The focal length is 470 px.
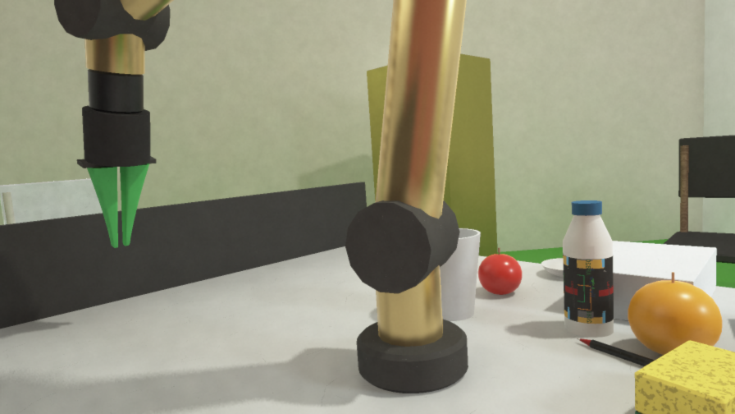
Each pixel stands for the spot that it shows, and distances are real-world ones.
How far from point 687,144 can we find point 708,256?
5.379ft

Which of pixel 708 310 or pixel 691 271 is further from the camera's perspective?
pixel 691 271

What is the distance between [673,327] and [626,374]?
0.192 feet

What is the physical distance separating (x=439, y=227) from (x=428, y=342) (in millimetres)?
106

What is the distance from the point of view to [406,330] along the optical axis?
0.420 m

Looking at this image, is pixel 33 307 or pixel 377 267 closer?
pixel 377 267

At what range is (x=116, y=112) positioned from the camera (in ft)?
1.804

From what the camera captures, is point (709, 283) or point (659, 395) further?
point (709, 283)

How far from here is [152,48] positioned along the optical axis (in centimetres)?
57.4

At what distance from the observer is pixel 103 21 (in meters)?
0.498

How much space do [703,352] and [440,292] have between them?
210 millimetres

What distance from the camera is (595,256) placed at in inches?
19.20

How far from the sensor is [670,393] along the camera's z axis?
0.324m

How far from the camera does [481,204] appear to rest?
7.246ft

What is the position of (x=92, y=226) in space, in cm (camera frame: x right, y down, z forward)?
(-43.6, 3.1, 73.8)

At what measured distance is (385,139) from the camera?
0.411m

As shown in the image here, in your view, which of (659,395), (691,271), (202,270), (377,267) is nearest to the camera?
(659,395)

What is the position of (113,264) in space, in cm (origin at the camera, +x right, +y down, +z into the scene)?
(-41.4, 9.4, 76.1)

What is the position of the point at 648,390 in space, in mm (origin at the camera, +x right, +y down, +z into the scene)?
(203, 132, 337)

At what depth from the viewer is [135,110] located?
0.565 m

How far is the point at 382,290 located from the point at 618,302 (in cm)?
30.8

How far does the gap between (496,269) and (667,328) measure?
0.242m

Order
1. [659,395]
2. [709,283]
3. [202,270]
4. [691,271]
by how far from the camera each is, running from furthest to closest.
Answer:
1. [202,270]
2. [709,283]
3. [691,271]
4. [659,395]
